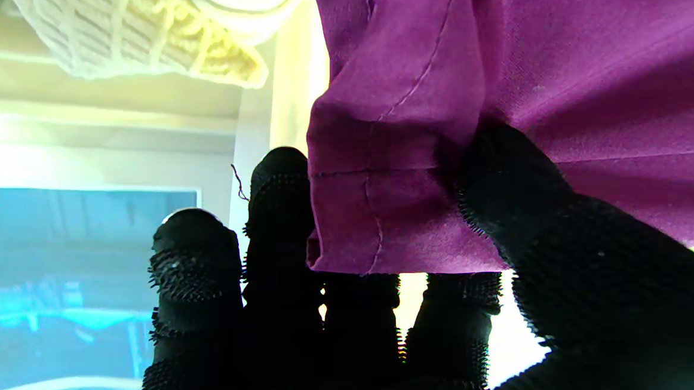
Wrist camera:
1. What is the depth value of the surface at (374, 198)?
A) 4.8 cm B) 9.4 cm C) 2.4 cm
B) 9.4 cm
2. Not the pixel distance, the real one: how far is the surface at (110, 214) from the surface at (114, 77)?
A) 21.5 cm B) 13.7 cm
B) 13.7 cm
3. Distance from the surface at (243, 184) to the surface at (374, 198)?
A) 29.2 cm B) 9.0 cm C) 52.6 cm D) 16.2 cm
A) 29.2 cm
4. How much distance separates the camera from the surface at (243, 184)?
A) 35.9 cm B) 63.5 cm
A) 35.9 cm
5. Is distance camera to the surface at (110, 214) smaller than 50 cm?
A) No B) Yes
B) Yes
6. Estimate depth: the surface at (125, 312).
A) 35.4 cm B) 19.8 cm
A) 35.4 cm
7. distance camera the surface at (114, 77)
A) 46.5 cm B) 66.9 cm C) 32.3 cm
C) 32.3 cm
8. is the camera less than 90 cm away from the surface at (255, 42)
A) Yes B) No
A) Yes
